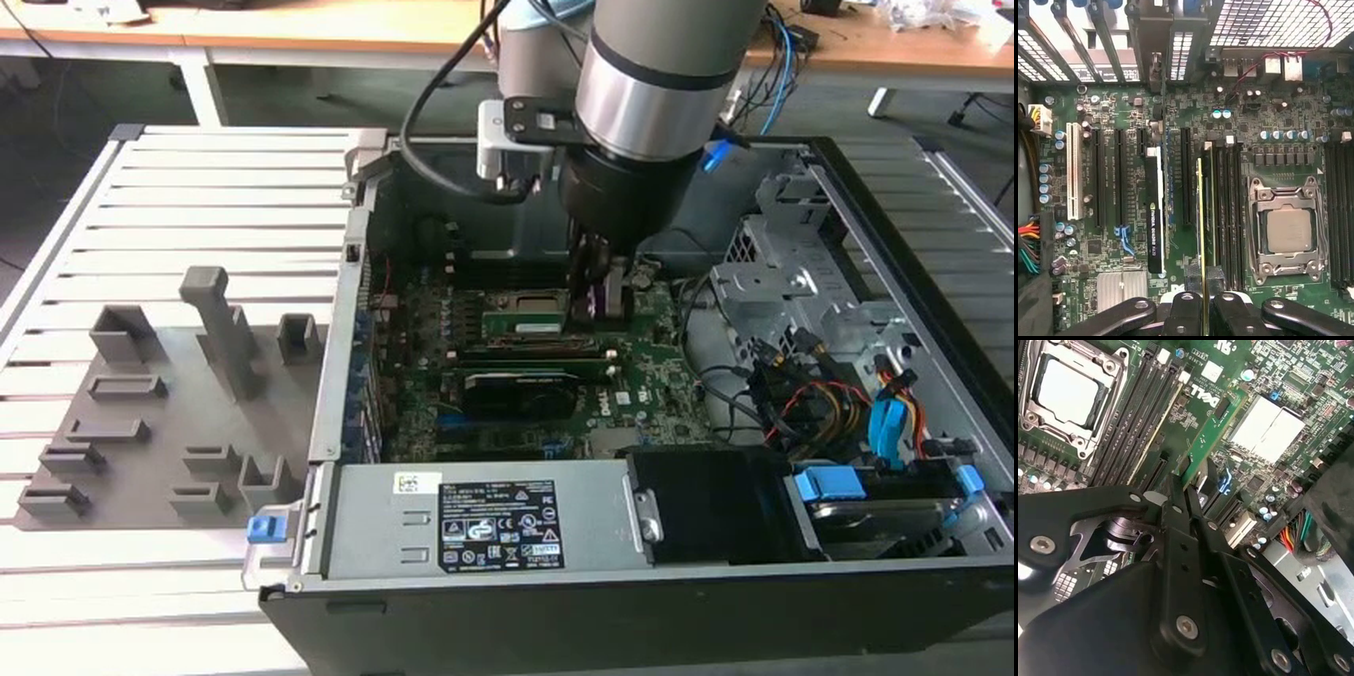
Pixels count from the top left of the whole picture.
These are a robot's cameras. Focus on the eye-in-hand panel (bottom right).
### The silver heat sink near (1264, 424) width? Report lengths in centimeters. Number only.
4.5

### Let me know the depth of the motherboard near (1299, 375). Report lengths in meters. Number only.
0.210

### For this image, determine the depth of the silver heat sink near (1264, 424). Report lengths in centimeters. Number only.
22.2

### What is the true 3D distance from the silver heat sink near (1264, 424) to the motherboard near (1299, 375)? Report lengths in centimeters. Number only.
4.3

